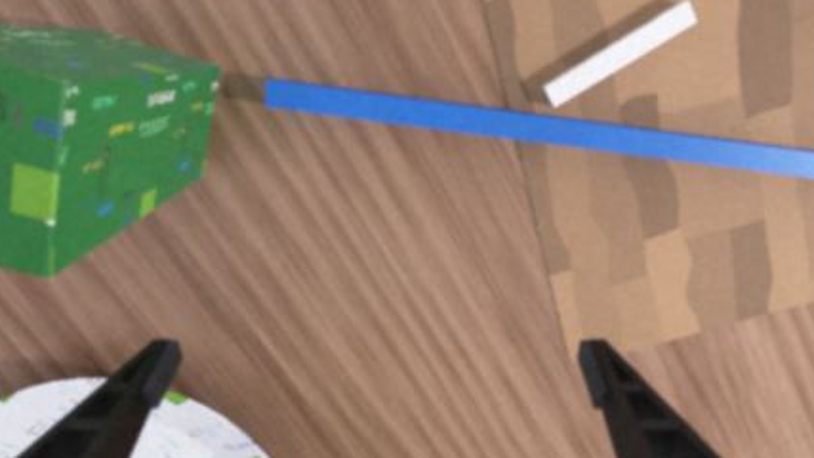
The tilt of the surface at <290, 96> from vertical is 90°.
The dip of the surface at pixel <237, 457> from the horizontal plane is 30°.
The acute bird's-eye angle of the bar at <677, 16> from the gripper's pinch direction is 31°.
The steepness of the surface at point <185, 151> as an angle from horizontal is 90°.
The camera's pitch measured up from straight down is 17°.
